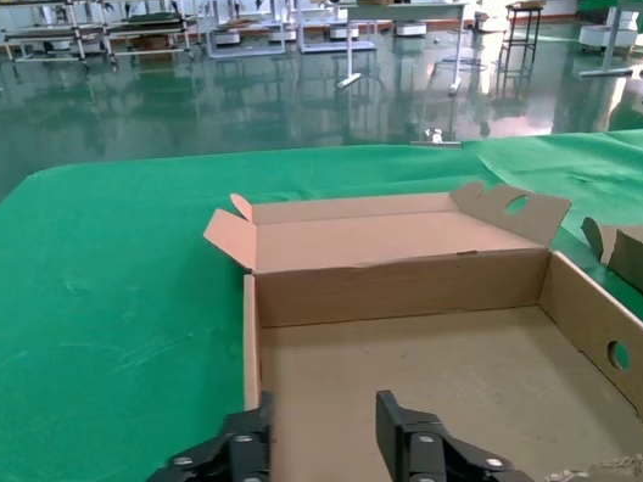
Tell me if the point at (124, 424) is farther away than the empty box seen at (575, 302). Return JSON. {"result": false}
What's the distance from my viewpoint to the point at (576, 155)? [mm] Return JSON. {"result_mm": 702}
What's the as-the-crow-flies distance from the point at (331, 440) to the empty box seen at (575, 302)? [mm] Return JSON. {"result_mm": 209}
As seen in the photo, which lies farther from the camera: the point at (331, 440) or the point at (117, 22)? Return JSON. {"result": "point at (117, 22)"}
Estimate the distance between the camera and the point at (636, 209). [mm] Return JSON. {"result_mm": 555}
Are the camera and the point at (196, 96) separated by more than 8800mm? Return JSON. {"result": false}
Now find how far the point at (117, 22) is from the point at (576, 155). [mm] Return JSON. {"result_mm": 4925}
